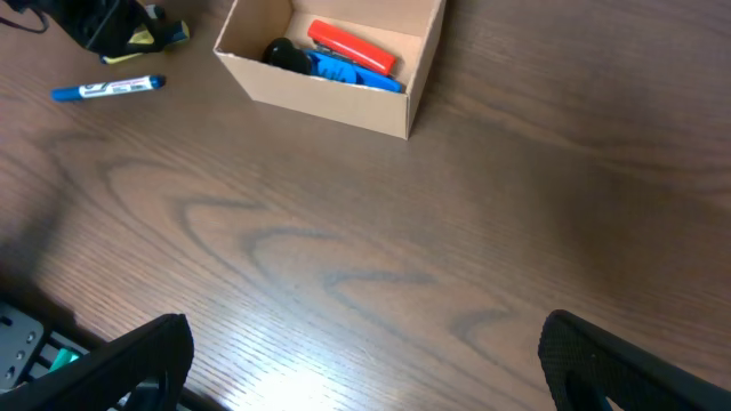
My hand camera: how far up or down to the box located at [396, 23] from my aim?
A) 8.4 centimetres up B) 8.4 centimetres down
A) 8.4 centimetres up
In this picture, how far from the camera is the red marker?
A) 82.4 centimetres B) 169.9 centimetres C) 19.4 centimetres D) 40.0 centimetres
D) 40.0 centimetres
How far is the box displaced sideways from the gripper fingers?
A) 3.7 centimetres left B) 3.7 centimetres right
B) 3.7 centimetres right
Should the TCP slide left or right to align with the red marker?
A) left B) right
A) left
Would the box remain out ahead of the end effector after it moves 26 centimetres forward?
A) No B) Yes
B) Yes
